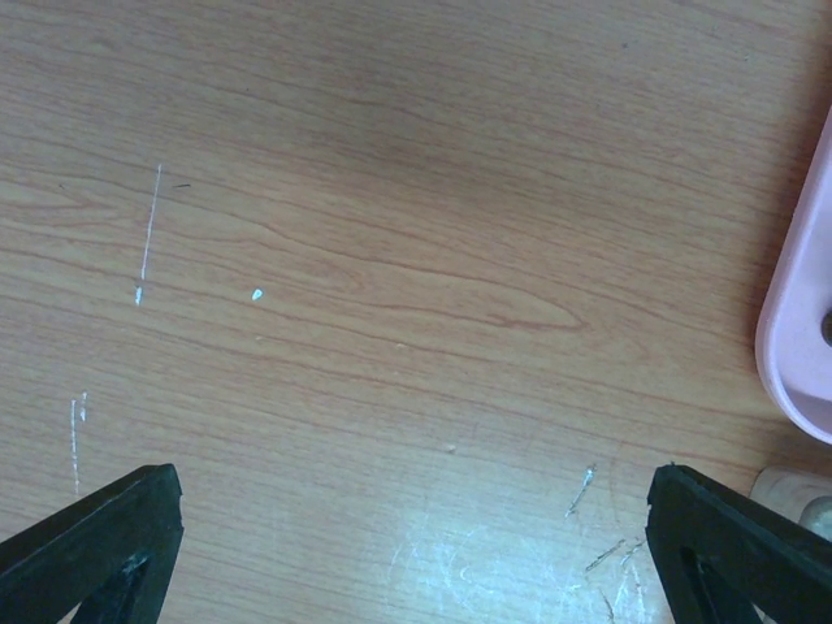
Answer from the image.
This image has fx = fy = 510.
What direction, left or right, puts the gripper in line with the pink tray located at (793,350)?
right
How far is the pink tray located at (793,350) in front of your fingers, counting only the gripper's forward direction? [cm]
about 7.3 cm
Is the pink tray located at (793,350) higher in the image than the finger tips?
yes
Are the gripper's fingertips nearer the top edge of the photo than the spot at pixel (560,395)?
no
